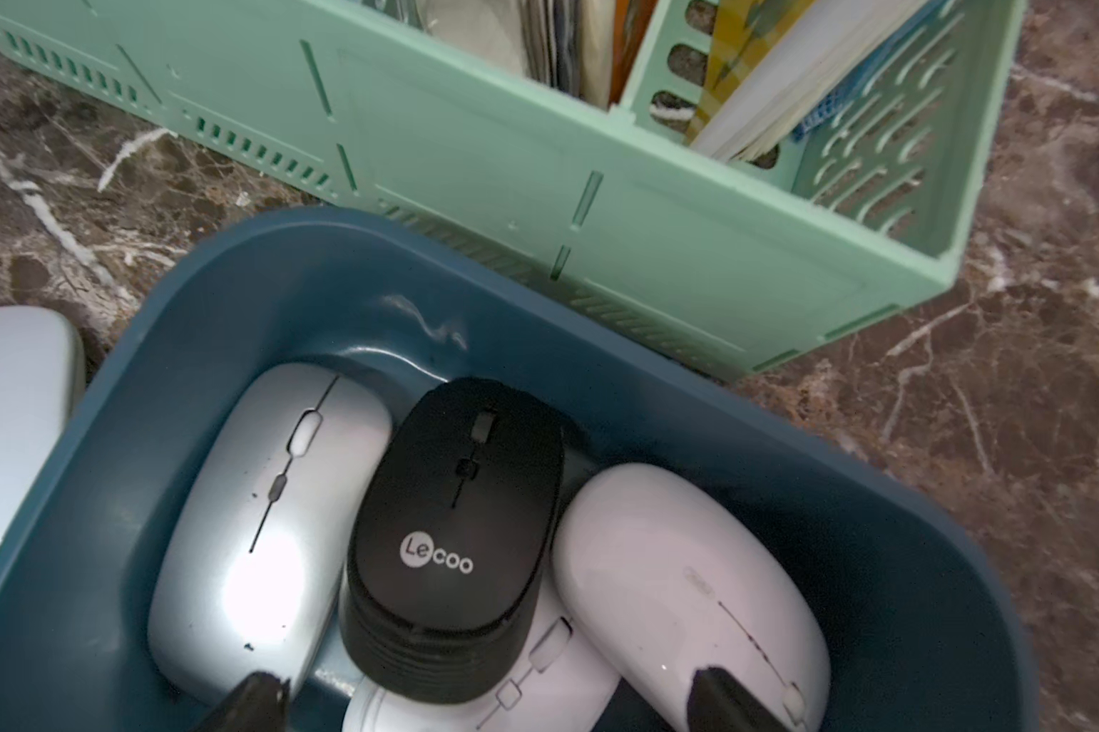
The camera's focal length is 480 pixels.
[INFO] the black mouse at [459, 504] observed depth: 13.9 centimeters
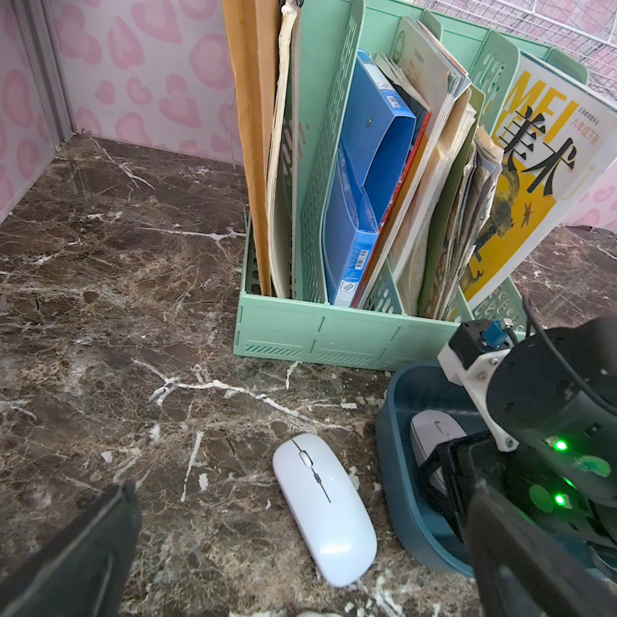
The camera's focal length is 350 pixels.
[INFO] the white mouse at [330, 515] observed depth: 27.6 centimeters
